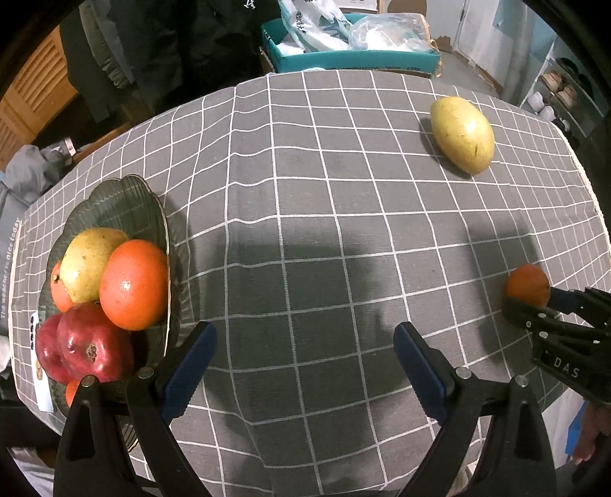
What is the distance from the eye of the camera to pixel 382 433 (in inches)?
4.39

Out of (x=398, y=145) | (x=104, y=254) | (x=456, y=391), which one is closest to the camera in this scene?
(x=456, y=391)

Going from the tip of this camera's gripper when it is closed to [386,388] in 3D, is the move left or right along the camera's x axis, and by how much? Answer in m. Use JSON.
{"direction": "right", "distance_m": 0.053}

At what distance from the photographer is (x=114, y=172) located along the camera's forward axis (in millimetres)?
210

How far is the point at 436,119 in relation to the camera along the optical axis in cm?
16.4

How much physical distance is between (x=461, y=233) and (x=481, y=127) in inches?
4.04

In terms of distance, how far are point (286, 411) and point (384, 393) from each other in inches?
2.48

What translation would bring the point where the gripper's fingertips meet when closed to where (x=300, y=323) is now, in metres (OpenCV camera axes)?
(-0.002, 0.005, 0.008)

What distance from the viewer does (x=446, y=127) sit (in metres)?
0.156

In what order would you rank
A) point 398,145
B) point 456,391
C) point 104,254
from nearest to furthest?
point 456,391 → point 104,254 → point 398,145

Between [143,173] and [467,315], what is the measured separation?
34.9 centimetres

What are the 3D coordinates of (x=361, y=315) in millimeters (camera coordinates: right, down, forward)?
(37, 38, 146)

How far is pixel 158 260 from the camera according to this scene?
0.431ft

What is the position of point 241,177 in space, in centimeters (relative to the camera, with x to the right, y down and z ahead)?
(-4.8, -6.2, 16.9)

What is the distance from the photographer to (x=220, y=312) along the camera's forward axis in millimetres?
134

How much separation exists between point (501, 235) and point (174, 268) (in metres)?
0.279

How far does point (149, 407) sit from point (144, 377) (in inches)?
0.66

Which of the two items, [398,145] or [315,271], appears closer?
[315,271]

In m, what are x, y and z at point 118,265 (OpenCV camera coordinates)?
(-0.121, 0.005, 0.117)

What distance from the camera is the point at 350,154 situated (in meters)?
0.189

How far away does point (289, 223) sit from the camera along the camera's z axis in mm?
159

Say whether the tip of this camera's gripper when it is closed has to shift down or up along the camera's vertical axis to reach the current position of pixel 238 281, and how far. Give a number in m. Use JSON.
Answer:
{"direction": "up", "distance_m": 0.020}

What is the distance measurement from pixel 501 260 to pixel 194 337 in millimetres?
245

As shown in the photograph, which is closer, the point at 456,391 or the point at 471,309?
the point at 456,391

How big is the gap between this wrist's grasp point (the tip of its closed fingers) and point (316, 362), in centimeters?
2.9

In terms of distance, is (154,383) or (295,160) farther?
(295,160)

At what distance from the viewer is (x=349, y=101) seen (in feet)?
0.688
